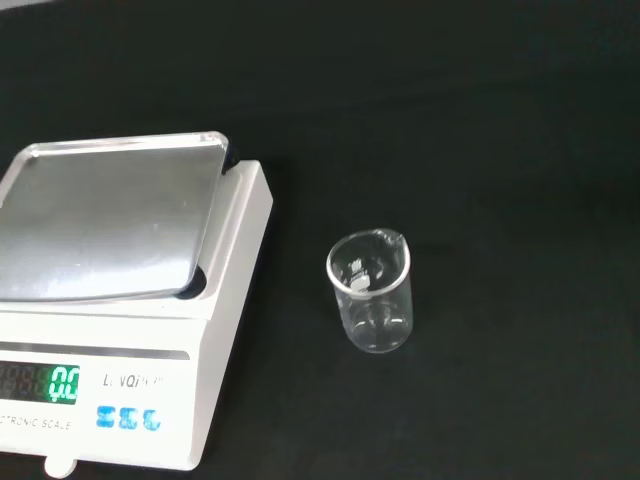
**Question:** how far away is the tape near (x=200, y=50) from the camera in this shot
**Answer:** I don't see the tape anywhere in the frame.

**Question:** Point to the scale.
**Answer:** (x=121, y=300)

